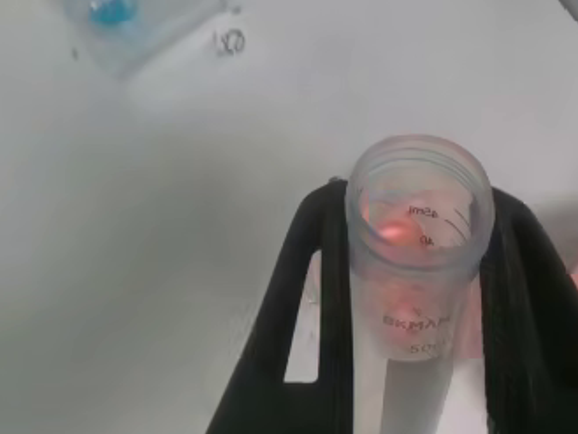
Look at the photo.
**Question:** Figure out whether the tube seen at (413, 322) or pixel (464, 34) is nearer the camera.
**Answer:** The tube seen at (413, 322)

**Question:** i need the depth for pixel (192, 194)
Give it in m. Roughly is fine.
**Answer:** 0.34 m

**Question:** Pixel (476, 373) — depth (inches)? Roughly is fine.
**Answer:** 13 in

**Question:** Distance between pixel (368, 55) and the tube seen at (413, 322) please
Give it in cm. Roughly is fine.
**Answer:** 27 cm

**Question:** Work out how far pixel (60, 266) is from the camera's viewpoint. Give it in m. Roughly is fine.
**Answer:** 0.34 m

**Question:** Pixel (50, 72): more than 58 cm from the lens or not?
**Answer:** No

